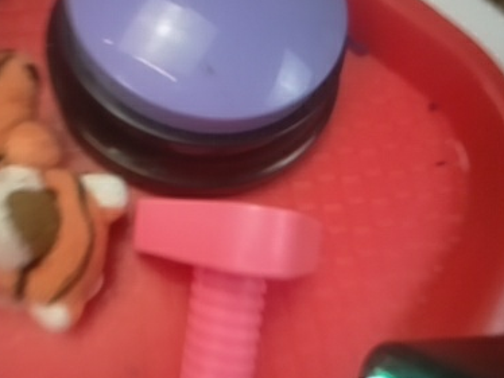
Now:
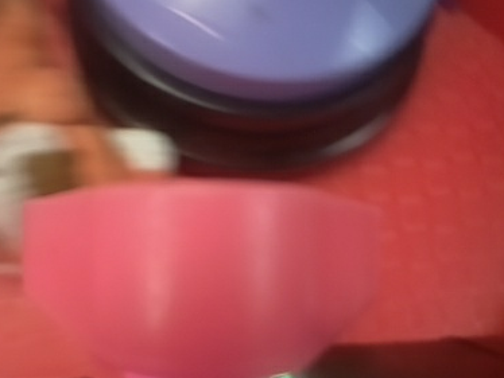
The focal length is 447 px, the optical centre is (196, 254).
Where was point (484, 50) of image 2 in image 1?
[388, 84]
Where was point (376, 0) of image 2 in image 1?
[299, 53]
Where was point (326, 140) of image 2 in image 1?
[264, 162]
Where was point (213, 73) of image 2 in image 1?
[174, 112]
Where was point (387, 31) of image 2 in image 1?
[310, 75]
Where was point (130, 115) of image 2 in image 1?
[101, 144]
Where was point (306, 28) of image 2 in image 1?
[246, 76]
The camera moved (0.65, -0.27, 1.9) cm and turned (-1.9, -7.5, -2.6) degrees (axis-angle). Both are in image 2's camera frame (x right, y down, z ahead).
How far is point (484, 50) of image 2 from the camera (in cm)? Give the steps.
Match in image 1: (388, 84)
Lens distortion: too large to triangulate
Depth by eye ≈ 11.6 cm
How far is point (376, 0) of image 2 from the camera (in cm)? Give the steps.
Match in image 1: (299, 53)
Lens distortion: too large to triangulate
Depth by eye ≈ 8.1 cm
